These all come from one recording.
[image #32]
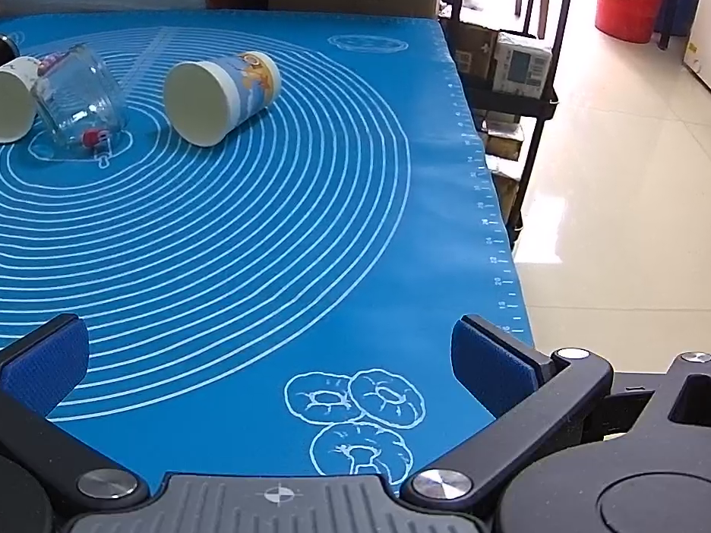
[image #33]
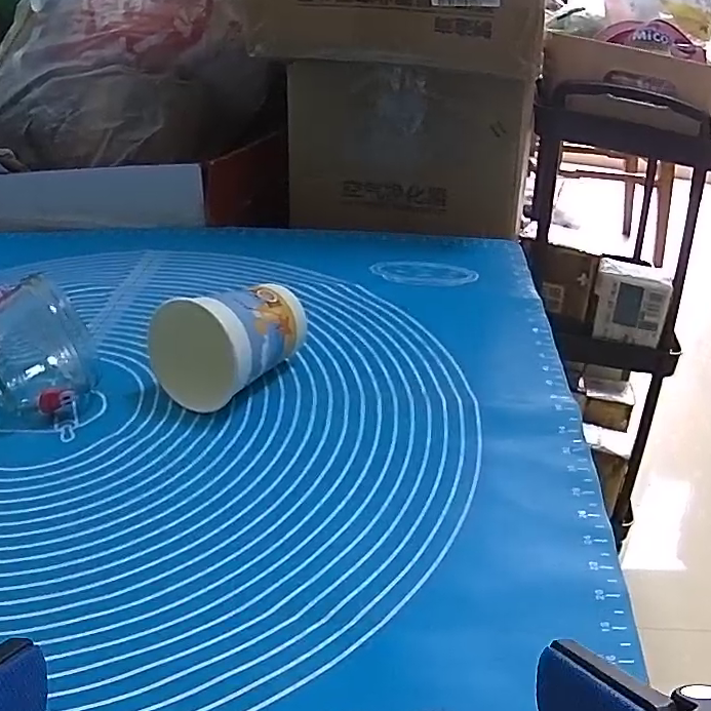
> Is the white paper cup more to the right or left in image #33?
left
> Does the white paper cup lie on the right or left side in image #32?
left
